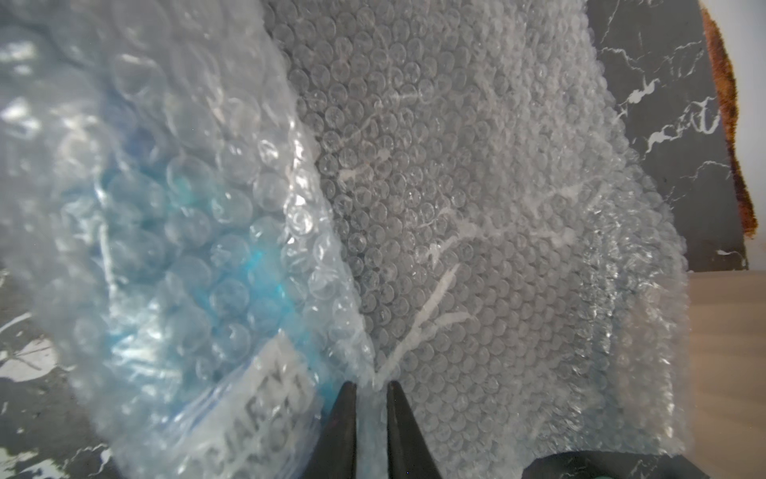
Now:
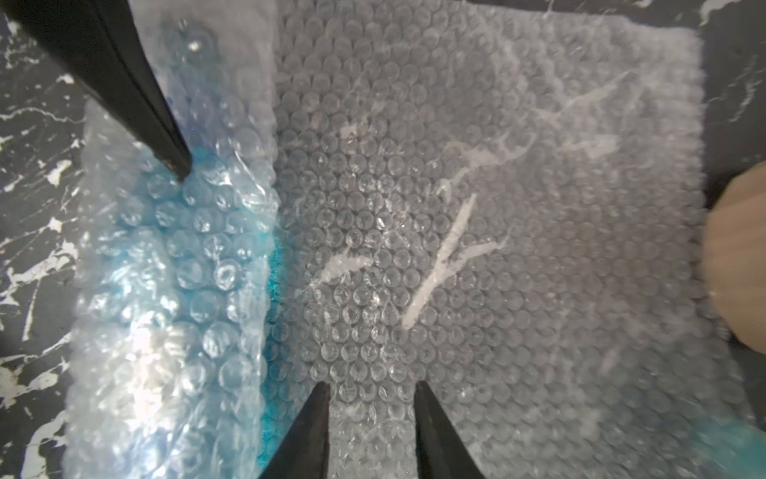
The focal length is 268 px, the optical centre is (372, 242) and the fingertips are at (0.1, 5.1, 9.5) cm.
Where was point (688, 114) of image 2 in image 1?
[629, 223]
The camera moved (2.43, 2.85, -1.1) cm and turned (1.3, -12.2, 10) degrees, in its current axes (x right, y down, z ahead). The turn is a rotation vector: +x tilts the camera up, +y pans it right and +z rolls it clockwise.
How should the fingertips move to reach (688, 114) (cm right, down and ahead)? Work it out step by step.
Match in image 1: (629, 223)
Lens distortion: small
Without the rotation = (629, 223) rotated by (-1.3, 12.2, -10) degrees = (758, 162)
Shift in x = 758 - 688 = 70 px
Pixels from centre = 758 - 372 = 386 px
Depth = (focal length * move right - pixels from centre * move ahead) / shift = (268 * 2.43 - 386 * (-1.1)) / 70 = (651.24 - (-424.6)) / 70 = 1075.84 / 70 = 15.4 cm
Right of the camera: about 18.1 cm
Down from the camera: about -6.9 cm
Offset = (right, down, depth) - fingertips = (18.1, -6.9, 15.4) - (0.1, 5.1, 9.5) = (18.0, -12.0, 5.9) cm
Between the fingers? no
